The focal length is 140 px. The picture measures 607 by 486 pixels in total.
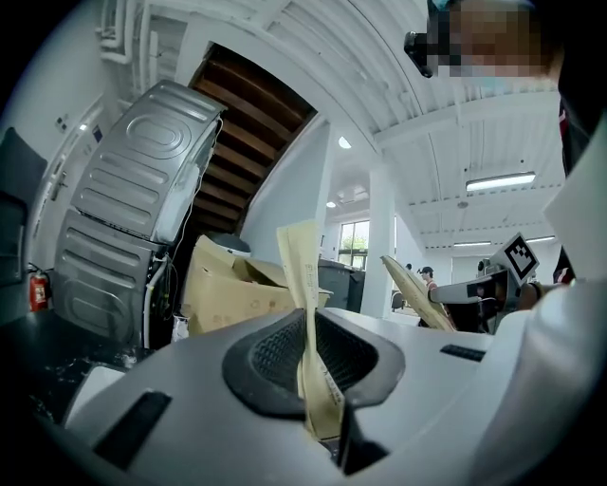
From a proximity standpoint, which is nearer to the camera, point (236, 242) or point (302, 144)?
point (236, 242)

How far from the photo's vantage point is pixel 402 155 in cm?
166.9

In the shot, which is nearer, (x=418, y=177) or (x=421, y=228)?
(x=418, y=177)

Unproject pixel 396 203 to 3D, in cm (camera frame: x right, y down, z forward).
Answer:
(175.8, -72.1, 242.2)

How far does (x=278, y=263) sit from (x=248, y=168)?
123.4 centimetres

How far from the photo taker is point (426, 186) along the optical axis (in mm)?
2093

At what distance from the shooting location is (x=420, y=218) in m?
3.215

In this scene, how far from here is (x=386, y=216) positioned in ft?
4.798

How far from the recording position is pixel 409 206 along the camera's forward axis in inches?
114.14

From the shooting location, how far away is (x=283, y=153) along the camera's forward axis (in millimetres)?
1528

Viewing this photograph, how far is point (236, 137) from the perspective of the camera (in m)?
1.239

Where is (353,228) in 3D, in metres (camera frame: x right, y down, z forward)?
(1.377, -0.369, 3.955)

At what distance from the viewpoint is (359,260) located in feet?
12.100

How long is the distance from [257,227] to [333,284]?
1.167 metres

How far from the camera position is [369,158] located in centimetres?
156.1

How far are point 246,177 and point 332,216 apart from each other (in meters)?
2.722

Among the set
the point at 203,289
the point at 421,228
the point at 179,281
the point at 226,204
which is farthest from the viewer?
the point at 421,228

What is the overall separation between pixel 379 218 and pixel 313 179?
909 mm

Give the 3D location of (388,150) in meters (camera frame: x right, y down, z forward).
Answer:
(1.190, -1.299, 1.676)

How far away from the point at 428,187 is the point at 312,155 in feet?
7.820

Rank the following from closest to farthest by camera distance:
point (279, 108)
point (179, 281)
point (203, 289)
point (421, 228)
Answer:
point (203, 289) → point (179, 281) → point (279, 108) → point (421, 228)

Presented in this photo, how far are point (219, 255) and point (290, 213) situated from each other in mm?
684

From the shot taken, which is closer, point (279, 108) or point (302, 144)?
point (279, 108)
